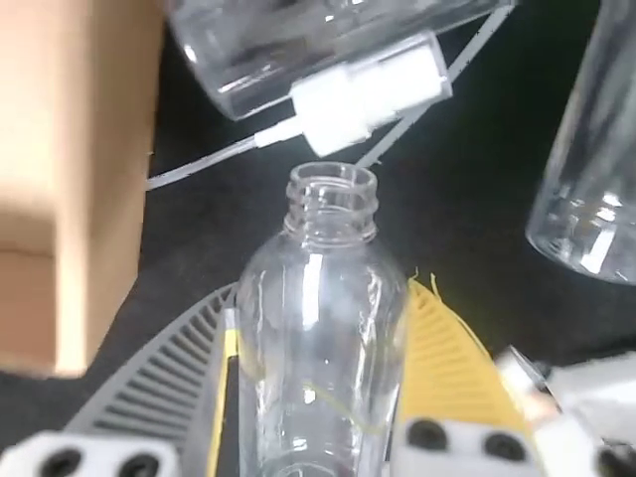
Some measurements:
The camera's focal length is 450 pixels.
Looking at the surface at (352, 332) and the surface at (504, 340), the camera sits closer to the surface at (352, 332).
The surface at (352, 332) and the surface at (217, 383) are 3.8 centimeters apart.
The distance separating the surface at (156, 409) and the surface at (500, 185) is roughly 13.1 centimeters.
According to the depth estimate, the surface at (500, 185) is 16.1 centimeters from the camera.
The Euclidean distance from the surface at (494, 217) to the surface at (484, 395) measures 7.8 centimeters.
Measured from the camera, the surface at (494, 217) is 16.6 centimeters away.
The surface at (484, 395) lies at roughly 10.7 centimeters from the camera.
